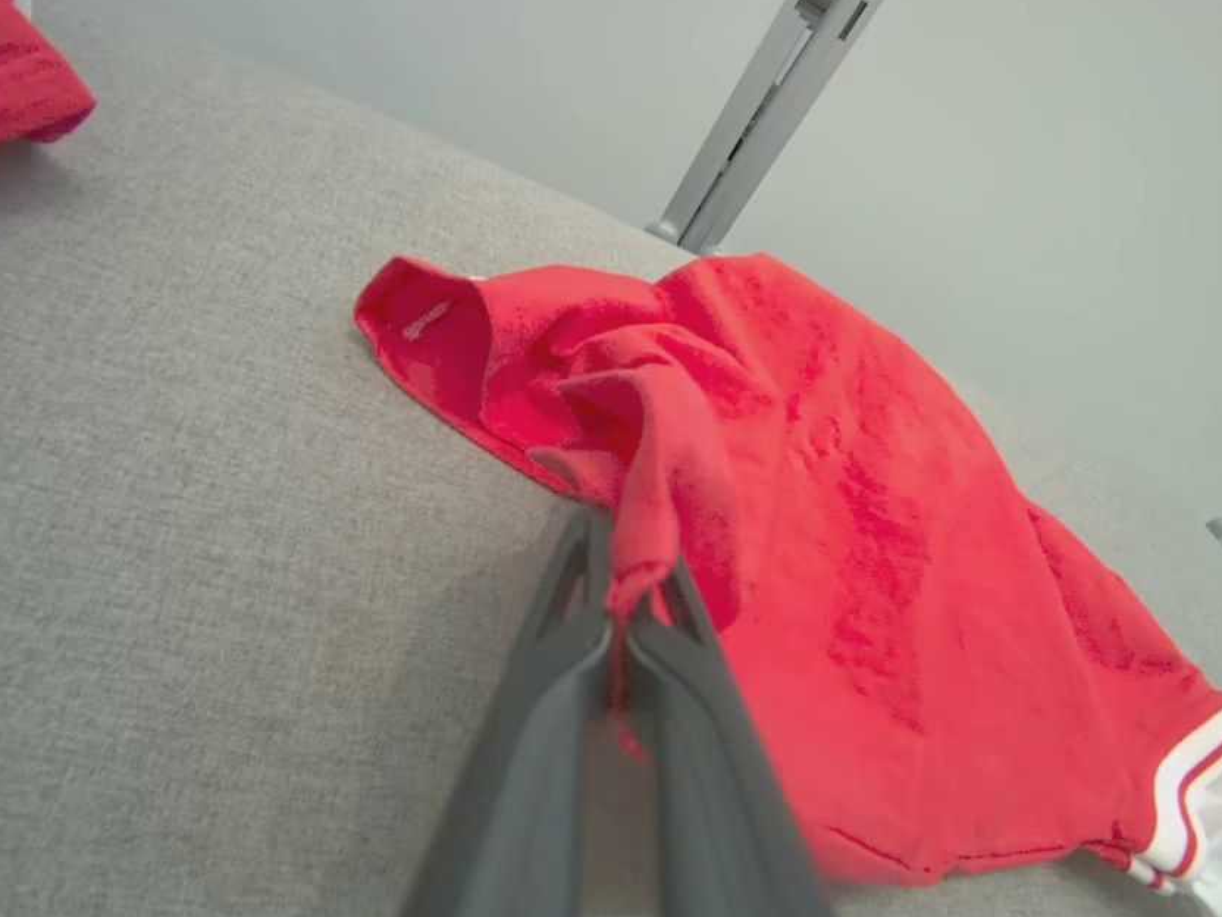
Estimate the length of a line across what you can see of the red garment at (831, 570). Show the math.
True size ≈ 28.1 cm
Endpoints: (544, 267), (1104, 858)
Size in the image = √((1104 − 544)² + (858 − 267)²) = 814 px
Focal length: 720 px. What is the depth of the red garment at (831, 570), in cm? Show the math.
Depth = focal length × true size / size in the image = 720 × 28.1 / 814 = 24.9 cm
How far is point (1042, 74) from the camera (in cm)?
65.9
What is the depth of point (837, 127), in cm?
70.0
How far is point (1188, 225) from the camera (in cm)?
75.9
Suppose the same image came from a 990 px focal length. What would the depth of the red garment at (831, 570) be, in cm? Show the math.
Depth = focal length × true size / size in the image = 990 × 28.1 / 814 = 34.2 cm
